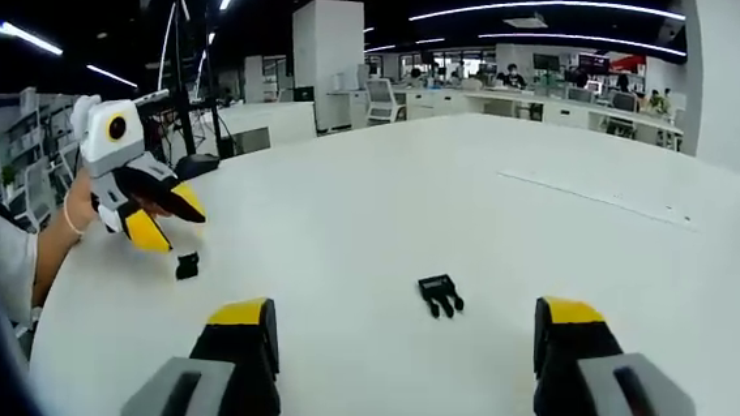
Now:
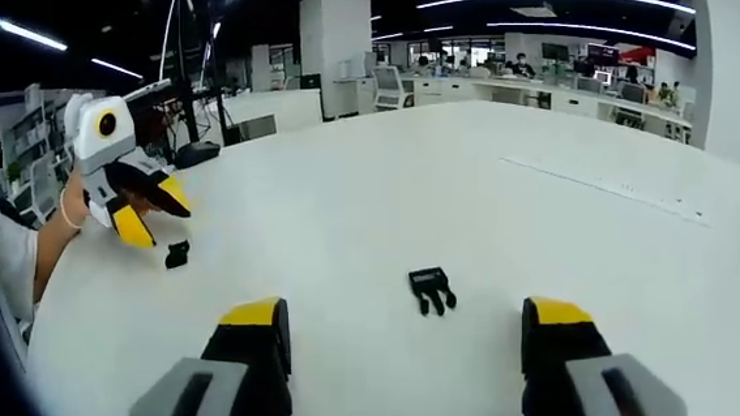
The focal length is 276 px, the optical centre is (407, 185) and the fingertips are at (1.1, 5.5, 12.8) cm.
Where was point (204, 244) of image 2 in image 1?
[209, 255]
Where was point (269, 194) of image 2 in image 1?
[271, 208]
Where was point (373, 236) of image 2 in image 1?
[379, 247]
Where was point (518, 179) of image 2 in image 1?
[514, 192]
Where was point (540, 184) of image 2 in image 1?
[535, 197]
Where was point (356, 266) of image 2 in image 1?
[364, 276]
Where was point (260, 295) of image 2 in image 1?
[248, 297]
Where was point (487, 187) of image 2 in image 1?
[484, 200]
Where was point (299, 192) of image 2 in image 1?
[301, 205]
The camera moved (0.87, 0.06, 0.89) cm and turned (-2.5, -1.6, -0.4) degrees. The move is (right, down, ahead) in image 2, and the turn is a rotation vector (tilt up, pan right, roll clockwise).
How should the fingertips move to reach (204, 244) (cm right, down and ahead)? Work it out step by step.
In image 1: (209, 255)
Lens distortion: too large to triangulate
Depth ≈ 17.5 cm
Right of the camera ≈ -16.4 cm
Down from the camera ≈ 4.8 cm
From the fingertips = (right, down, depth) - fingertips = (-16.4, 4.8, 17.5) - (1.1, 5.5, 12.8) = (-17.5, -0.7, 4.7) cm
Between the fingers? no
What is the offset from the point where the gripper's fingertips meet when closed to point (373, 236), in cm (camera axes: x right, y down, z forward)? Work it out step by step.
In image 1: (379, 247)
Lens distortion: small
Without the rotation = (379, 247) rotated by (2.5, 1.6, 0.4) degrees = (387, 234)
Disparity in x = 387 - 373 = 14 px
Pixels from centre = 387 - 407 = -20 px
Depth = (focal length · move right - pixels from centre · move ahead) / disparity = (276 · 0.87 - (-20) · 0.89) / 14 = (240.12 - (-17.8)) / 14 = 257.92 / 14 = 18.4 cm
Right of the camera = (x - centre x) · depth / focal length = (373 - 407) · 18.4 / 276 = -2.3 cm
Down from the camera = (y - centre y) · depth / focal length = (236 - 185) · 18.4 / 276 = 3.4 cm
From the fingertips = (right, down, depth) - fingertips = (-2.3, 3.4, 18.4) - (1.1, 5.5, 12.8) = (-3.4, -2.1, 5.6) cm
Between the fingers? no
